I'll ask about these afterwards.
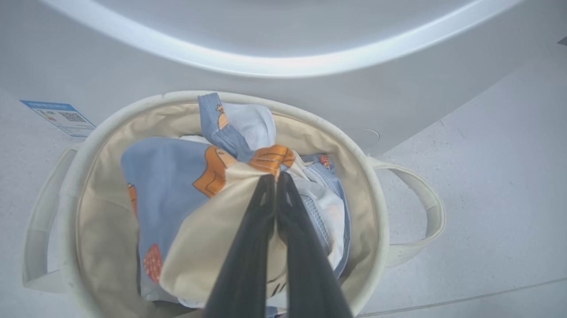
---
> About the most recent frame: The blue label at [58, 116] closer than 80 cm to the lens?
Yes.
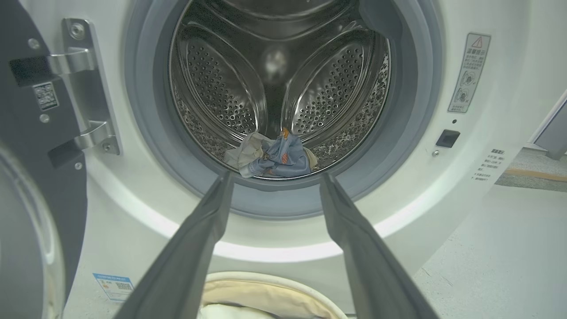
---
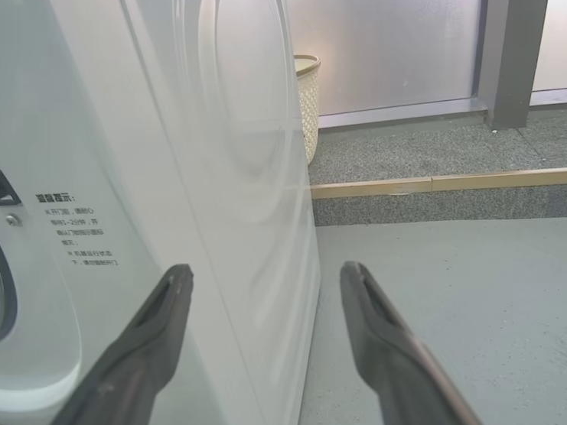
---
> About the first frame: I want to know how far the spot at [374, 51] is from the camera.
Estimated at 22.7 cm.
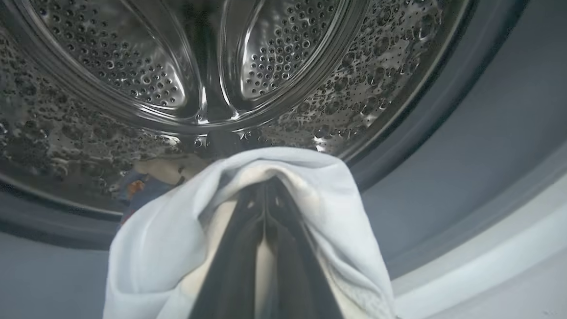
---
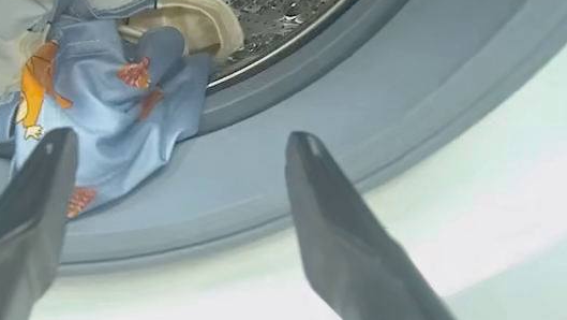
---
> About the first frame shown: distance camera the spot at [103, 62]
Estimated at 21.6 cm.
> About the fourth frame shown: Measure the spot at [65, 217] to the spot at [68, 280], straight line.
Approximately 4.1 cm.
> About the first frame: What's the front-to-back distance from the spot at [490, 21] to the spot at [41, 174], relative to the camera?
The spot at [41, 174] is farther by 19.4 cm.
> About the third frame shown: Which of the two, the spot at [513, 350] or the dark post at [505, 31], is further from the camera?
Probably the dark post at [505, 31].
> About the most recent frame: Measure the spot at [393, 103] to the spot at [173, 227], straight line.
approx 10.0 cm
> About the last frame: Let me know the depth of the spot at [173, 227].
I'd say 22.1 cm.
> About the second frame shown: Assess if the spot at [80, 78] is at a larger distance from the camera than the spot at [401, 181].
No.
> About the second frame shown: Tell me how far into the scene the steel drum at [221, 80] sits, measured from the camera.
Approximately 54.4 cm.
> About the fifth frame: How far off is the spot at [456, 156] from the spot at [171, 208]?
Close to 11.9 cm.
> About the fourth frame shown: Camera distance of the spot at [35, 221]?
Looks like 13.8 cm.
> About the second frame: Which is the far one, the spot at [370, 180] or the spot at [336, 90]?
The spot at [336, 90] is deeper.
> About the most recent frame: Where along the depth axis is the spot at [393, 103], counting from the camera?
Depth: 20.4 cm.
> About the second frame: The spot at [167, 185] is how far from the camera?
The spot at [167, 185] sits about 29.2 cm away.
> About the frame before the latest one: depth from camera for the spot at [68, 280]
13.6 cm or so.
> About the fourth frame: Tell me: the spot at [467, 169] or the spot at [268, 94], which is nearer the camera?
The spot at [467, 169] is nearer.
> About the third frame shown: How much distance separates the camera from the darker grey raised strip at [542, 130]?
It's 97.2 cm away.
